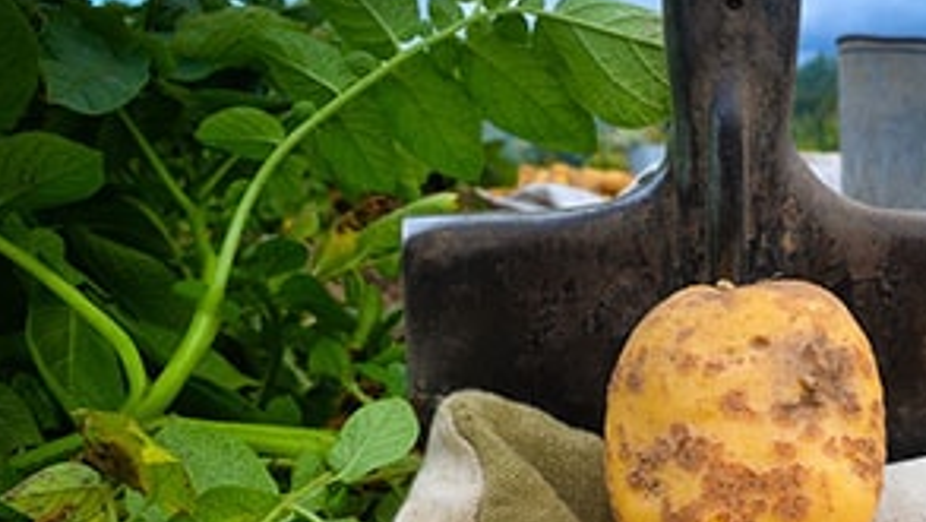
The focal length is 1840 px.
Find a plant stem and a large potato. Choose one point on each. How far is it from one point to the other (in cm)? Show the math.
Plant stem: pixel (241, 219), depth ≈ 71.5 cm
Large potato: pixel (744, 453), depth ≈ 62.0 cm
Gap across the image ≈ 21.3 cm
Depth gap = 71.5 - 62.0 = 9.5 cm
Straight-line distance = √(gap across the image² + depth gap²) = √(21.3² + 9.5²) = 23.3 cm
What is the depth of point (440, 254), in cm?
72.4
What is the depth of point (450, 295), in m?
0.73
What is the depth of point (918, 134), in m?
1.85
